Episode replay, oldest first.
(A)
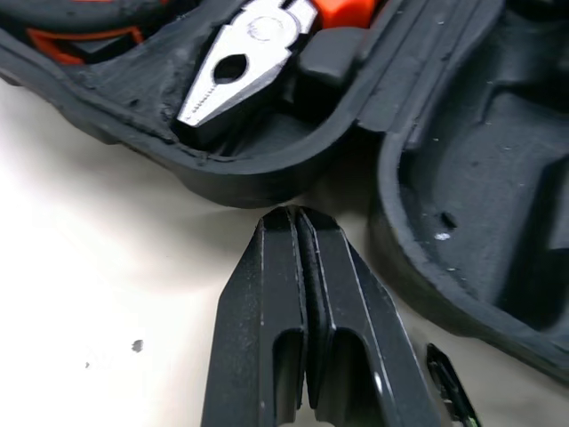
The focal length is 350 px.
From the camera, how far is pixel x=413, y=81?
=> Roughly 8.6 cm from the viewpoint.
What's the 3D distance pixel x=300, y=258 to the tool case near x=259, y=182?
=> Around 1.9 cm.
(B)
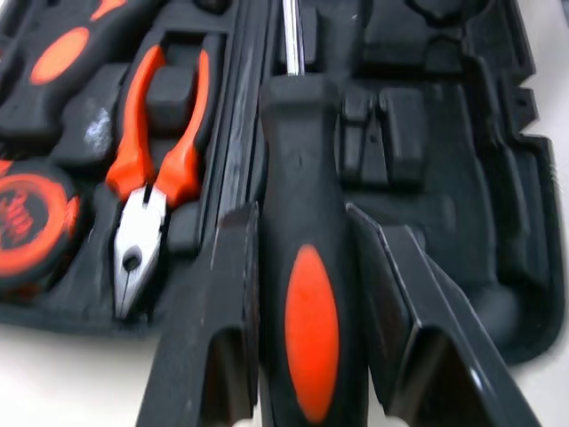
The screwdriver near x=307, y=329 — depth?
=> The camera is 6.7 cm from the screwdriver near x=307, y=329.
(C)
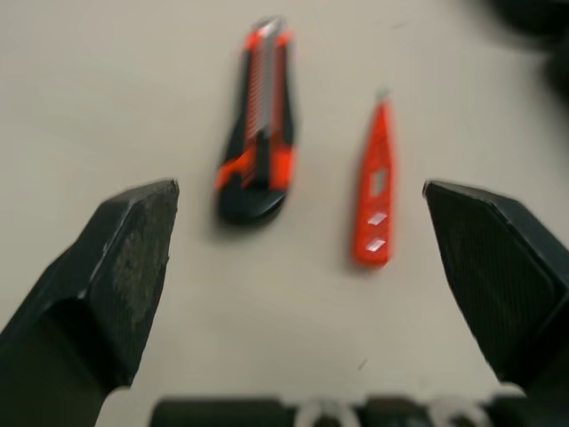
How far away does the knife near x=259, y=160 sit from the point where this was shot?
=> Close to 17.5 cm.
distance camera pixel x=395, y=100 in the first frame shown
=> Roughly 8.3 cm.
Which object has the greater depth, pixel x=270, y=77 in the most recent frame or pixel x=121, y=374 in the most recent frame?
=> Pixel x=270, y=77 in the most recent frame, by depth.
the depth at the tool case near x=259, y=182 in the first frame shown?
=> Somewhere near 7.6 cm.
